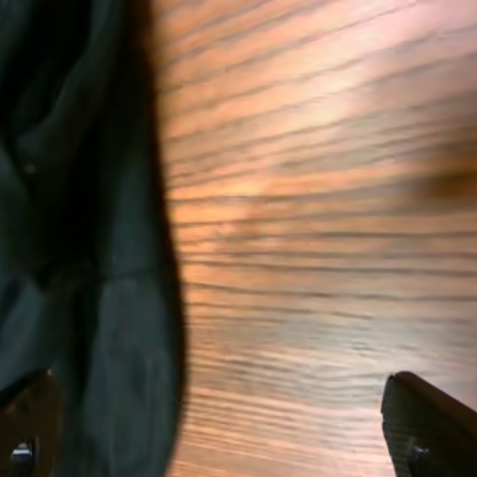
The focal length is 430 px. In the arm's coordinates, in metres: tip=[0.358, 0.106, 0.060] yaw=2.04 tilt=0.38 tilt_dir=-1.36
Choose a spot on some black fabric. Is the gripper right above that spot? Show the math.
Black fabric: at (15, 229)
Where the gripper would land: (291, 276)
Gap right in the picture ≈ -0.111 m
Gap up in the picture ≈ 0.008 m
Picture right, in the arm's axes = (cos(yaw), sin(yaw)) = (cos(2.04), sin(2.04)) = (-0.452, 0.892)
Picture up, in the arm's axes = (-sin(yaw), cos(yaw)) = (-0.892, -0.452)
Move = gap right × picture right + gap up × picture up = -0.111 × (-0.452, 0.892) + 0.008 × (-0.892, -0.452) = (0.043, -0.103) m
New position = tip + move = (0.358, 0.106) + (0.043, -0.103) = (0.401, 0.003) m
Length of the move = √(0.043² + (-0.103)²) = 0.112 m
Lined up (within 0.02 m)? 0.112 ≥ 0.02, so no
